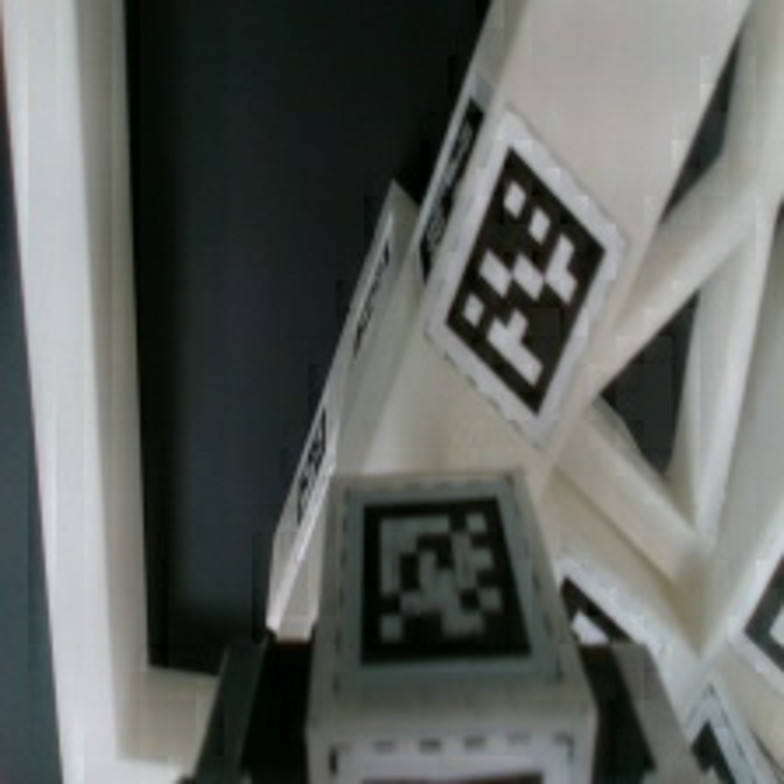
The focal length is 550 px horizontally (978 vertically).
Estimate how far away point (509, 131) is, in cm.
9.3
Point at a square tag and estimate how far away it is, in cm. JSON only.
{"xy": [526, 274], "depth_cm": 9.8}
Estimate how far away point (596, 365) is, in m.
0.105
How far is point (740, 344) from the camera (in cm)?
11.1
